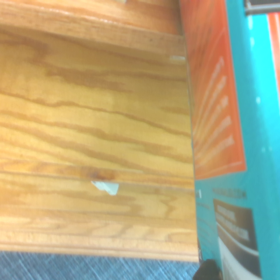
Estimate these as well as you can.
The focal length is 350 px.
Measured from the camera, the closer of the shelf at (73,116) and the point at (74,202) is the shelf at (73,116).
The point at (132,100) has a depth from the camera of fifty-seven centimetres.
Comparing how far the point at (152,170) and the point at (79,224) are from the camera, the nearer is the point at (152,170).
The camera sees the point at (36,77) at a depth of fifty-five centimetres.
